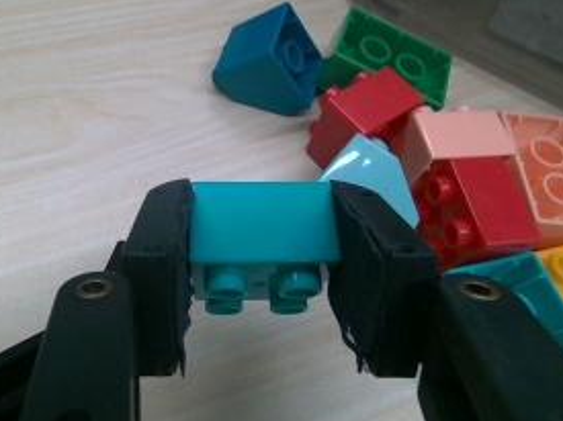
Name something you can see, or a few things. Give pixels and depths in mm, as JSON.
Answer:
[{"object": "teal brick", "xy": [261, 225], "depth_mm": 98}]

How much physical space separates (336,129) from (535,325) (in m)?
0.106

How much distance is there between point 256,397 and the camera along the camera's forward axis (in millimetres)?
137

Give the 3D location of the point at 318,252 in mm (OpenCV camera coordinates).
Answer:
(7, 9, 97)

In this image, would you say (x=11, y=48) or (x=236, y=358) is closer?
(x=236, y=358)

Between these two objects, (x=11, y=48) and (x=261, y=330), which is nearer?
(x=261, y=330)

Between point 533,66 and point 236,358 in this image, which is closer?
point 236,358

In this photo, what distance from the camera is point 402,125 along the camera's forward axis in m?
0.168

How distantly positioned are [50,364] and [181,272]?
32 mm

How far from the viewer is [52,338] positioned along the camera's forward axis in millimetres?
57

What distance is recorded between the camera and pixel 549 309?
0.147 meters

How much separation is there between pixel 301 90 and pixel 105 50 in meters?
0.091

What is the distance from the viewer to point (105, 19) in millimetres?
200

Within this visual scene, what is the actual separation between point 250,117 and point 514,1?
0.167 meters

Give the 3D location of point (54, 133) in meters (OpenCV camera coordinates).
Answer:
(-0.091, -0.031, 0.167)

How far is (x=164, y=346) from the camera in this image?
7.7cm

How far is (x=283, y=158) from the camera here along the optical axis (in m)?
0.181

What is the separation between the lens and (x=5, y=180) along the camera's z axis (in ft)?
0.505
